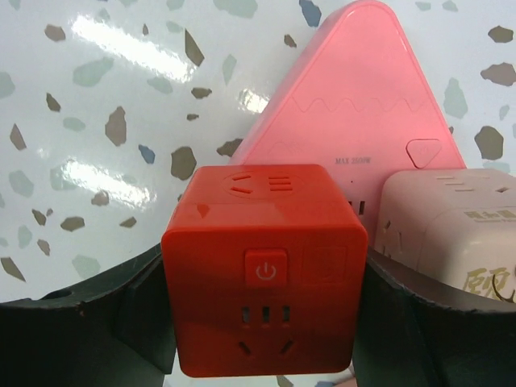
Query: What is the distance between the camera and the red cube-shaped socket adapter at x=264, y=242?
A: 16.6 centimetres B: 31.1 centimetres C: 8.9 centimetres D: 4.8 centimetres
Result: C: 8.9 centimetres
